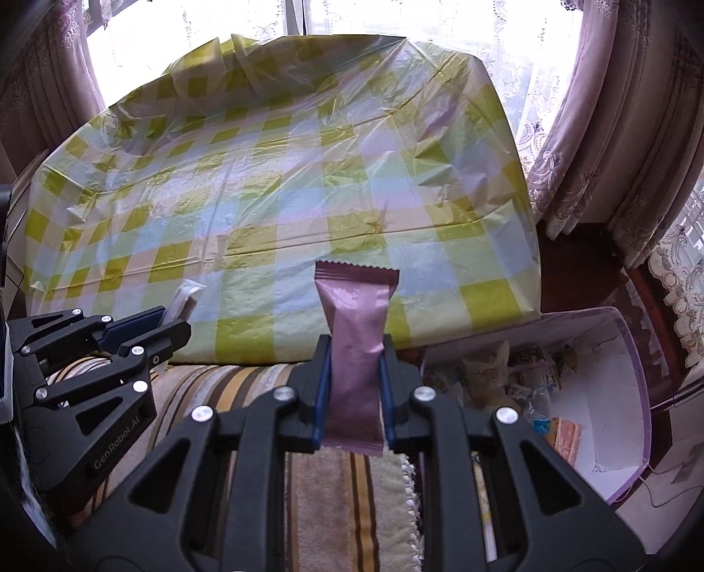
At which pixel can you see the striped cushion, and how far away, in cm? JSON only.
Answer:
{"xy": [335, 484], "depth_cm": 11.6}

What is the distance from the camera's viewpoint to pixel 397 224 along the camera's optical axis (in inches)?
11.30

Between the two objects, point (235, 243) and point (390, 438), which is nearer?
point (390, 438)

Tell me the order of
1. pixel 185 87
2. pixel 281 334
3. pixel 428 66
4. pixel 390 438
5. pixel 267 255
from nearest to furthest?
pixel 390 438
pixel 281 334
pixel 267 255
pixel 428 66
pixel 185 87

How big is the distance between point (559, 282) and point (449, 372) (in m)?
1.072

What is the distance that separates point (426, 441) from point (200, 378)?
0.184m

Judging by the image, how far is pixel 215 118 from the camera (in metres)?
0.509

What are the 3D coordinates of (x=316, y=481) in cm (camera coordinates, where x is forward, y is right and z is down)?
(11.5, -2.2, 11.3)

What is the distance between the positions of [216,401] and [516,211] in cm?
32.1

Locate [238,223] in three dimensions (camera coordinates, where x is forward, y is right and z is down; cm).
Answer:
(29.7, -14.0, -6.0)

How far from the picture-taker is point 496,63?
60.1 cm

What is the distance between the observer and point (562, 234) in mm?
1136

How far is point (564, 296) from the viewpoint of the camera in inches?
37.37

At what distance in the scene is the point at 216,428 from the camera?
6.3 centimetres

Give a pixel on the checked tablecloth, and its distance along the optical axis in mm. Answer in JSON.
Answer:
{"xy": [286, 185], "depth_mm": 333}

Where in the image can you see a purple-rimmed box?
(634, 352)

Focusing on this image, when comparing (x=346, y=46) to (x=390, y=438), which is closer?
(x=390, y=438)

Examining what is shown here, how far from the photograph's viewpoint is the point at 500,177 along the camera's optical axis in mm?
258

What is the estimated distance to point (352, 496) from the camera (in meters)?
0.115

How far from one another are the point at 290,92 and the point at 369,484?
68.8cm
